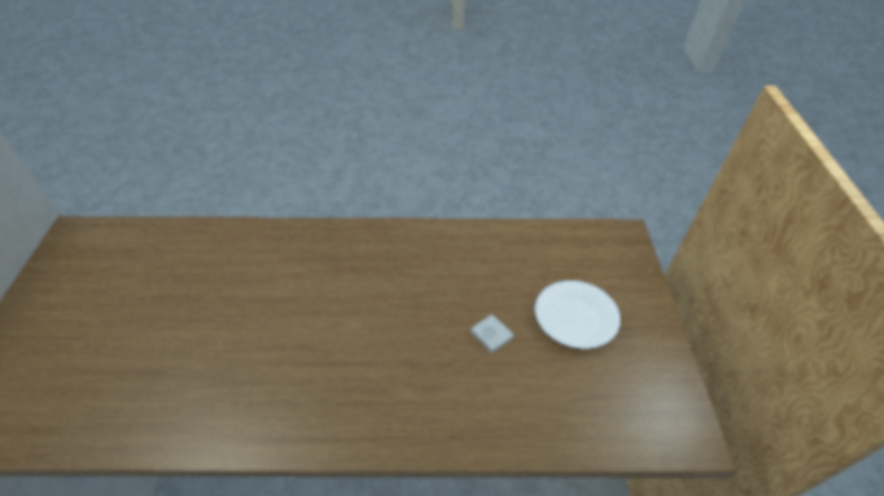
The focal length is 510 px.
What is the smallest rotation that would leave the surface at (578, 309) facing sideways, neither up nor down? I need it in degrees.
88°
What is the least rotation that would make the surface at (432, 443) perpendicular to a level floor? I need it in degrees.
90°
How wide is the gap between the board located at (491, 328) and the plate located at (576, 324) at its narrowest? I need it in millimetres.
58 mm
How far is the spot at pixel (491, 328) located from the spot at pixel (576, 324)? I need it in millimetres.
170 mm
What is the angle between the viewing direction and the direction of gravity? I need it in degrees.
44°
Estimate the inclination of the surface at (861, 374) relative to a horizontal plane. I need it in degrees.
90°
